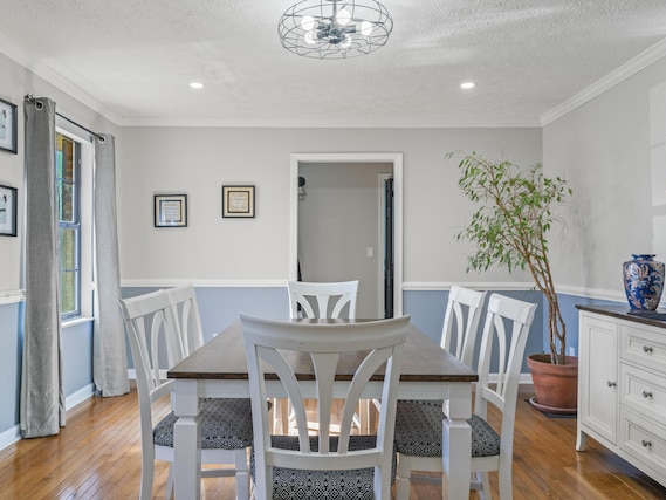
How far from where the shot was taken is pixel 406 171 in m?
4.62

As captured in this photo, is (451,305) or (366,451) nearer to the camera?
(366,451)

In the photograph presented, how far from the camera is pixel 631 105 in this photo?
3.30 m

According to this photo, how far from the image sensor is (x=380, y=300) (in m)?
5.85

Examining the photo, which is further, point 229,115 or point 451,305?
point 229,115

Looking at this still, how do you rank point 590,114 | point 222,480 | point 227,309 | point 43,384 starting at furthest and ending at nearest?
point 227,309, point 590,114, point 43,384, point 222,480

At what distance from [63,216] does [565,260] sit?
408 centimetres

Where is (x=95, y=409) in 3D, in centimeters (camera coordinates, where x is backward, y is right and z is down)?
(-368, -177, 119)

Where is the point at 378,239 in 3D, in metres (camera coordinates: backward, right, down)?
(-5.93, 0.54, -0.13)

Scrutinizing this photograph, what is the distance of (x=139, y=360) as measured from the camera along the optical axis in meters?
1.83

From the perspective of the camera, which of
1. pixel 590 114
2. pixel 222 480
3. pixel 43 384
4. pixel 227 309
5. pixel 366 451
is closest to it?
pixel 366 451

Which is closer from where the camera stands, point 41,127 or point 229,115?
point 41,127

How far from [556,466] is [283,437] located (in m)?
1.77

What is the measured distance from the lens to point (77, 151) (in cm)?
403

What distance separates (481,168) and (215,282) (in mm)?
2665

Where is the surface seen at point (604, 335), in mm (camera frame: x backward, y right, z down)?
(-2790, 1518, 478)

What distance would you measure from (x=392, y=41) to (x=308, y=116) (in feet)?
5.55

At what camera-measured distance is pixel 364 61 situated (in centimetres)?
321

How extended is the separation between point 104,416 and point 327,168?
362 cm

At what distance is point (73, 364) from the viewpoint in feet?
12.3

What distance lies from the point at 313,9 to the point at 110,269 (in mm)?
2645

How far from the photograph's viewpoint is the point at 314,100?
4.01m

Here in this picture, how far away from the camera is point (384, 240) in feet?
18.6
